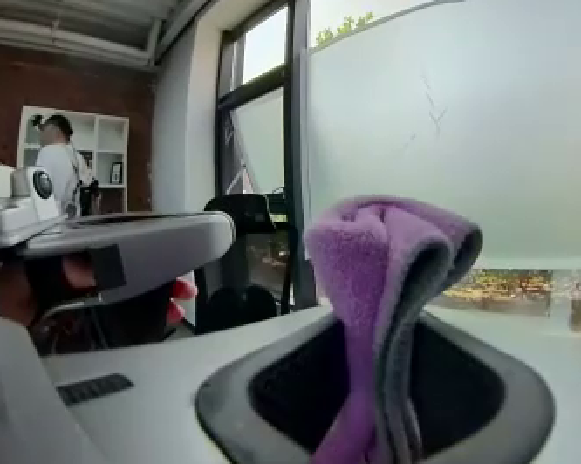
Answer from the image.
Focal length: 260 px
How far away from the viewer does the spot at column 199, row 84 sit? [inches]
79.8 inches

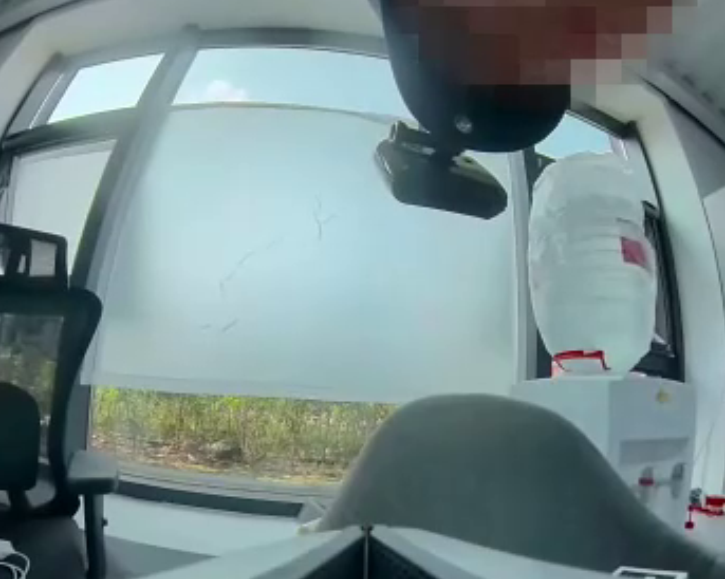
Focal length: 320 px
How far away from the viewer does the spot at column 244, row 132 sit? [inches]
51.4 inches

